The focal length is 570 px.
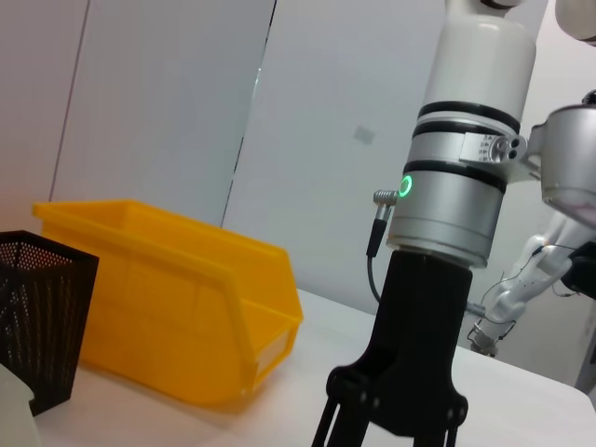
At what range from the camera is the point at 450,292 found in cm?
29.5

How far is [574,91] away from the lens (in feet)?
7.439

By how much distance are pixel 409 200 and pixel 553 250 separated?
69.33 inches

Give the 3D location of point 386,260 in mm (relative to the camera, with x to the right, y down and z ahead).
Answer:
(151, 55, 901)

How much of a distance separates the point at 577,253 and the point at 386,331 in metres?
1.839

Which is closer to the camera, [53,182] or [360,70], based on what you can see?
[53,182]

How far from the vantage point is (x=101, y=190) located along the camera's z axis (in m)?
0.655

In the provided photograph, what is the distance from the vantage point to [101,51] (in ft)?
1.929

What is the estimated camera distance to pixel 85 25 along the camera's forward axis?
0.559 metres

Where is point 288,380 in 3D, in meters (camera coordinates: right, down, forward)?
(-0.004, 0.151, 0.556)

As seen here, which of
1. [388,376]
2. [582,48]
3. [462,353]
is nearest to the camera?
[388,376]

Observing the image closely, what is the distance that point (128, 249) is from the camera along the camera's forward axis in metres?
0.451

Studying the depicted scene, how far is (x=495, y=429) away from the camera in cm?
57.0

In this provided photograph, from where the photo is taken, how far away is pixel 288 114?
0.928m

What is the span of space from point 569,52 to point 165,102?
2042 mm

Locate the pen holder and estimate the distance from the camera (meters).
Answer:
(38, 307), 0.364 meters

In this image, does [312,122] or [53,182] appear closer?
[53,182]

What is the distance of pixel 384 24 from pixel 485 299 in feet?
4.763
